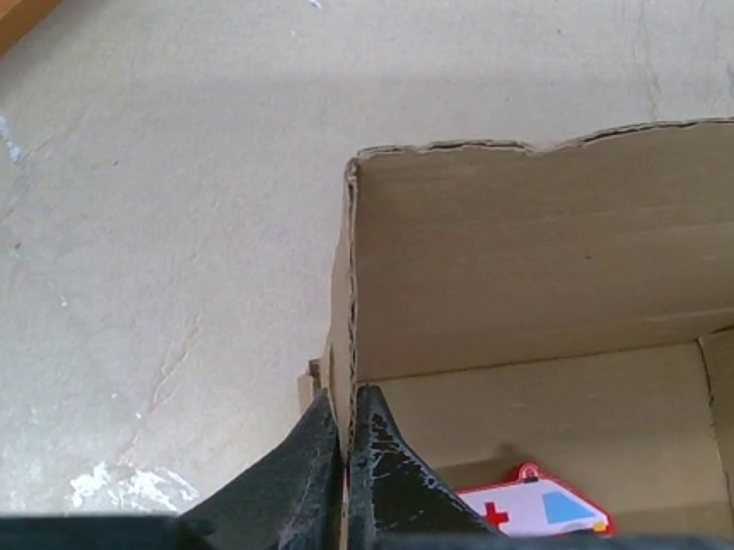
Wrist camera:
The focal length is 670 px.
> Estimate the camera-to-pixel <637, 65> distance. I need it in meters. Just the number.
0.320
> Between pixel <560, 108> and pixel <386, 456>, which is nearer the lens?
pixel <386, 456>
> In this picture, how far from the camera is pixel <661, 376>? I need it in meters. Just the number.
0.285
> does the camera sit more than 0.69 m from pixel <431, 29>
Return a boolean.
false
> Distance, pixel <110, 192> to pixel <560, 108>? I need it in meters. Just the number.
0.203
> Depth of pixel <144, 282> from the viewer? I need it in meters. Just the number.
0.268
